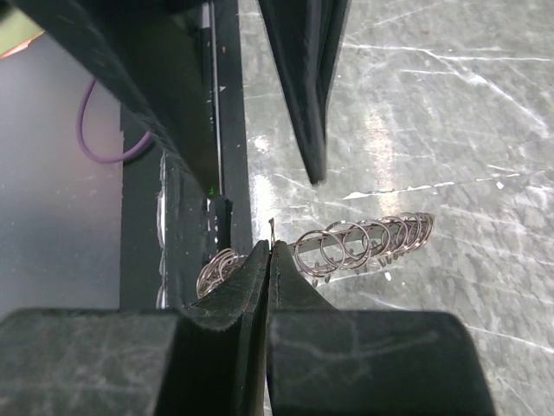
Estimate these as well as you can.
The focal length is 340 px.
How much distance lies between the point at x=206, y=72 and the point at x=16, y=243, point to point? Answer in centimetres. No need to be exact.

About 32 cm, straight-line.

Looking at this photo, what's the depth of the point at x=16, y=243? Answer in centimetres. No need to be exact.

About 42 cm from the camera.

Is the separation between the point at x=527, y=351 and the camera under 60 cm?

yes

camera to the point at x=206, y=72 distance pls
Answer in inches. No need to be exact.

Estimated at 17 in.

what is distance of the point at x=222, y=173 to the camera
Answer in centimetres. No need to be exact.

I'd estimate 40 cm.

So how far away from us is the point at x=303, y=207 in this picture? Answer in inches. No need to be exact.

Roughly 14 in.

